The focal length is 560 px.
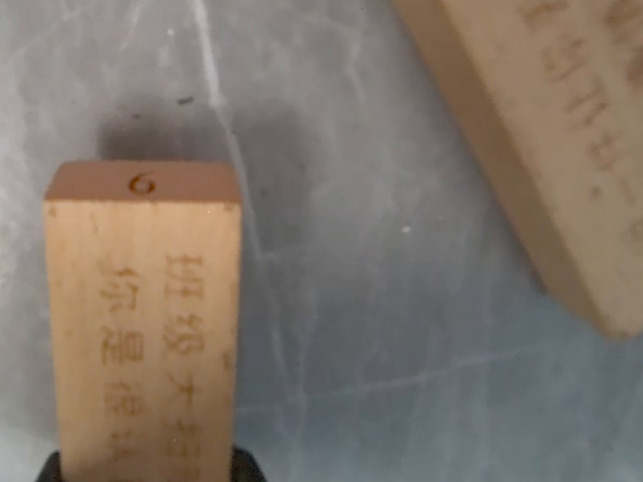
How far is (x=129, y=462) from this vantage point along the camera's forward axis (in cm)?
8.0

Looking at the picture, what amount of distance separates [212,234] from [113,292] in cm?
1.5

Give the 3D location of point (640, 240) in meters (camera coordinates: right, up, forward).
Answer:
(0.043, 0.001, 0.097)

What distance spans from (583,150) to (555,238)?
0.042ft

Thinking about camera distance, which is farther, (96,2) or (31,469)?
(31,469)

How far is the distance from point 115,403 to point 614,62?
7.9cm

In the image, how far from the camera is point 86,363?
0.240 feet

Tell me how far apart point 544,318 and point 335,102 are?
0.178 ft

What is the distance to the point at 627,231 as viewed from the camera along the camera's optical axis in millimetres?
96

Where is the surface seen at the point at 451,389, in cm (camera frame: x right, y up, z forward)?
(2.1, -2.5, 11.8)

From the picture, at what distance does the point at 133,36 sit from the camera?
0.078m

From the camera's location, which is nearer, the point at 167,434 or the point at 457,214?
the point at 167,434

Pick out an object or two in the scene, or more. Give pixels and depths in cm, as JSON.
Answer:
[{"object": "tan slab", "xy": [143, 334], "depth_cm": 7.3}]

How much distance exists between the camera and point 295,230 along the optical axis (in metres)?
0.098

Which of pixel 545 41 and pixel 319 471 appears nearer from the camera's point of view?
pixel 545 41

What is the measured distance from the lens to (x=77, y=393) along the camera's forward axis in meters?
0.075

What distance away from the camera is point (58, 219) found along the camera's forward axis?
0.065 metres

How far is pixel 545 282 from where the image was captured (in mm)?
111
